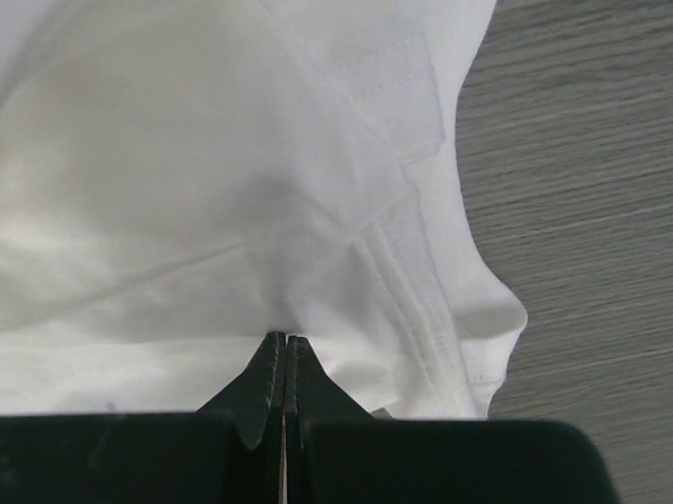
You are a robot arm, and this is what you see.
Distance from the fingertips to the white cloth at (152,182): six centimetres.
